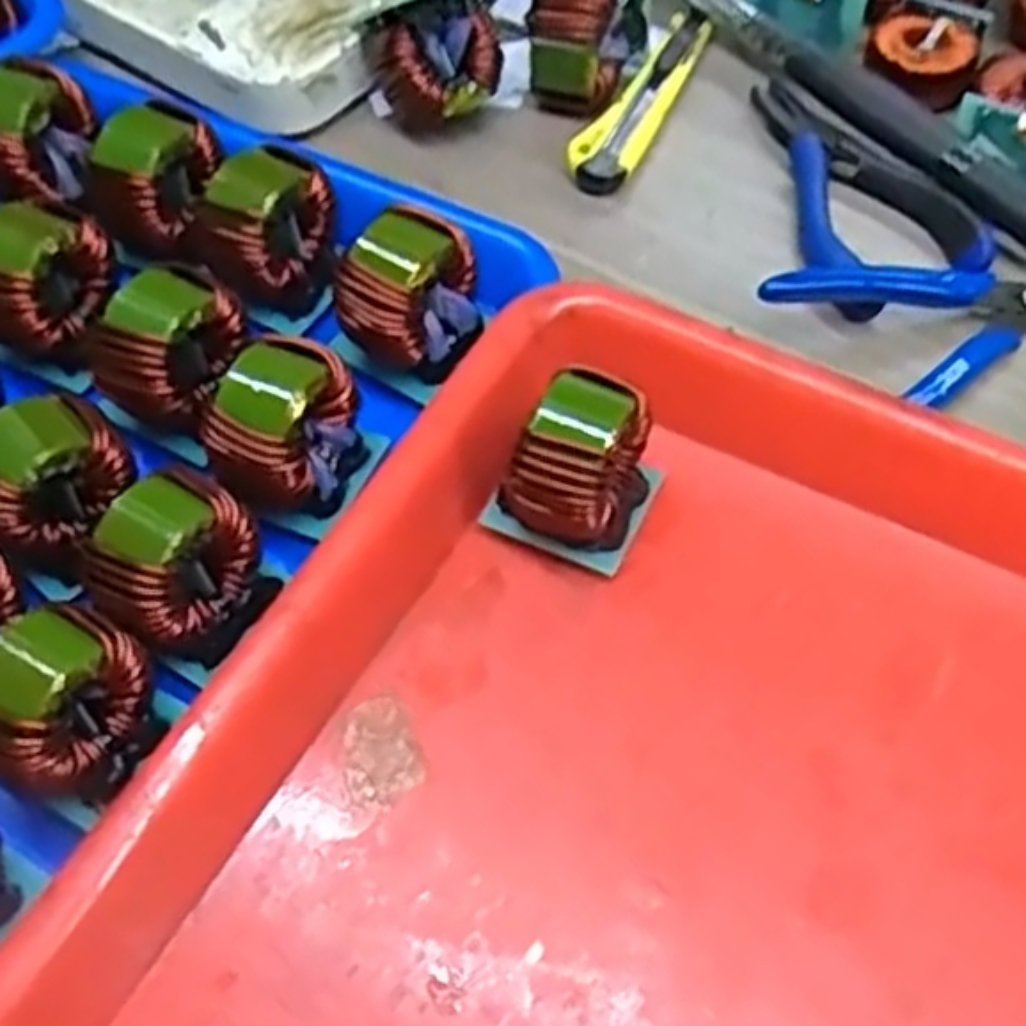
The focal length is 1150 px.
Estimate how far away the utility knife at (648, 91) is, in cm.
47.1
